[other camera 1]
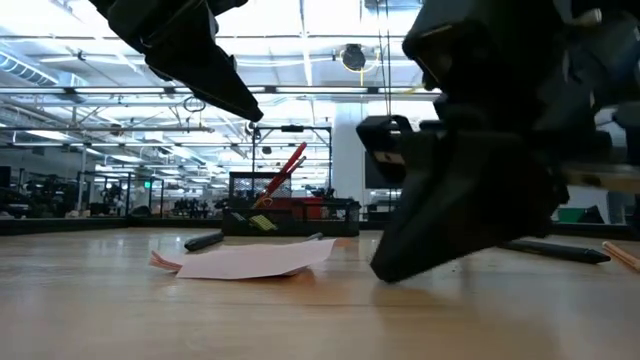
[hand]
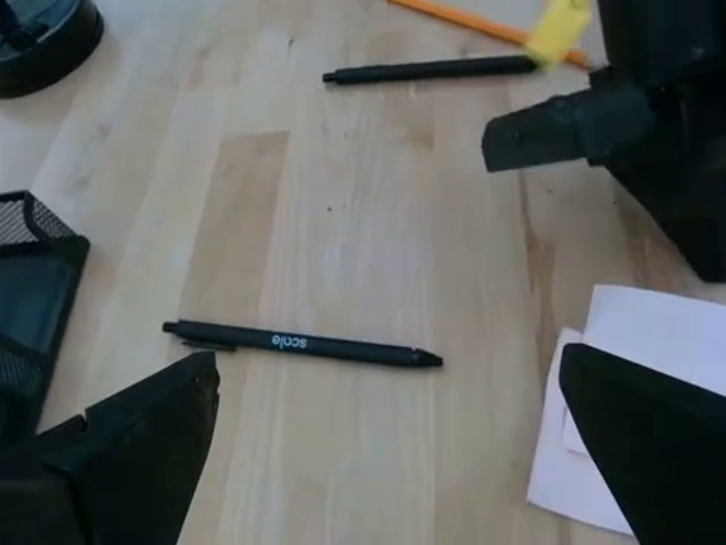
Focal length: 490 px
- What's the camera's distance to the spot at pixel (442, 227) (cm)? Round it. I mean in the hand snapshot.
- about 27 cm
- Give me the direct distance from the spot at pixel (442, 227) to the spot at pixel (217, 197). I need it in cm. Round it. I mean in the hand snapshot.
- about 14 cm
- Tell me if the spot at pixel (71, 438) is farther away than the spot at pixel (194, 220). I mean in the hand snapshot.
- no
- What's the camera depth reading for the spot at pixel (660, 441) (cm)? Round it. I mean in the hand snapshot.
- about 8 cm
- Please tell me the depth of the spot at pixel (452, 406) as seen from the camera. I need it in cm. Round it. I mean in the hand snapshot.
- about 22 cm
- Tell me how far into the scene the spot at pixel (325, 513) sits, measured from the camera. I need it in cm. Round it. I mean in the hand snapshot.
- about 21 cm
